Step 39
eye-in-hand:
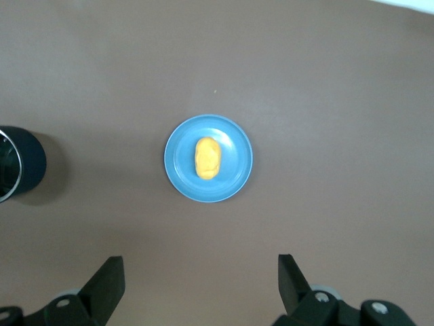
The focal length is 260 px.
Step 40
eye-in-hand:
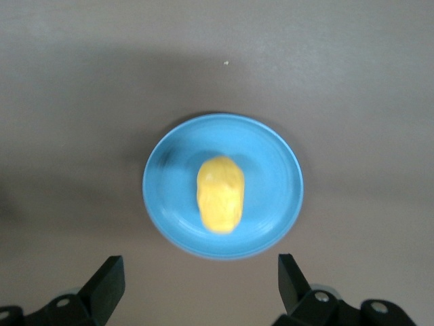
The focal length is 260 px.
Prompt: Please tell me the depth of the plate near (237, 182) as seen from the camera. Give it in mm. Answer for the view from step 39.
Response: 602mm

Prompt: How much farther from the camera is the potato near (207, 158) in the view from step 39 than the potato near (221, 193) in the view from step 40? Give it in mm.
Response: 265mm

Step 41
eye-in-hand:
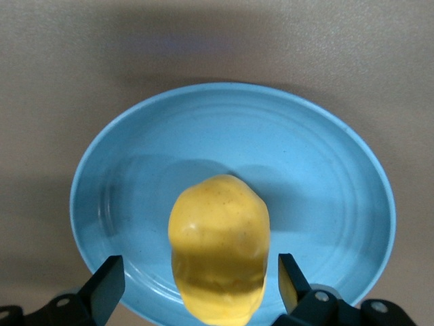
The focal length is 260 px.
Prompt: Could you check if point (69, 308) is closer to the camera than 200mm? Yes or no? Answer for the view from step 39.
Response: Yes

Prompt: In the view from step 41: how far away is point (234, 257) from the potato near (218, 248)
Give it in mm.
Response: 9mm

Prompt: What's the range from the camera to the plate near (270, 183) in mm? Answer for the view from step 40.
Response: 332mm

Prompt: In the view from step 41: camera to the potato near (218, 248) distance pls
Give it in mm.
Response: 128mm

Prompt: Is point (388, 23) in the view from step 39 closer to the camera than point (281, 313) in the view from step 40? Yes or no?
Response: No

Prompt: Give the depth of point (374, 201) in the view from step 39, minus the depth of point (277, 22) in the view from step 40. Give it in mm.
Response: 348mm

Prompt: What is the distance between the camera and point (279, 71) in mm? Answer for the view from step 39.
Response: 585mm

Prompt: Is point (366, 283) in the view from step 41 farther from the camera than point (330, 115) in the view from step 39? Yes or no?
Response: No

